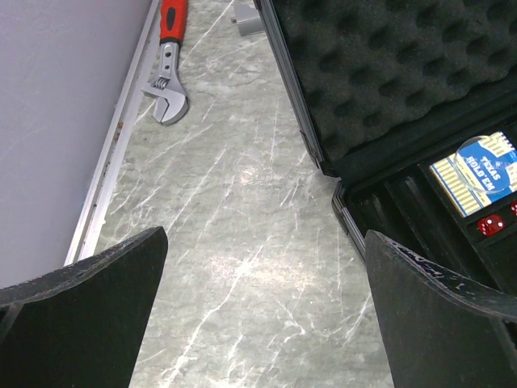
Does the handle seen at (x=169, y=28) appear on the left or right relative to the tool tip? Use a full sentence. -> With respect to the fingers, the handle seen at (x=169, y=28) is located on the left.
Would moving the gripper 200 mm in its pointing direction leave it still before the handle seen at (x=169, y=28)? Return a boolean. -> true
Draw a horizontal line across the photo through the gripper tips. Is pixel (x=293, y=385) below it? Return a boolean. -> True.
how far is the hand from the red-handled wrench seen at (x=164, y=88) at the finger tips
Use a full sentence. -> The distance from the fingertips to the red-handled wrench seen at (x=164, y=88) is 384 mm.
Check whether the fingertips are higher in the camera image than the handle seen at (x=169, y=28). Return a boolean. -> False.
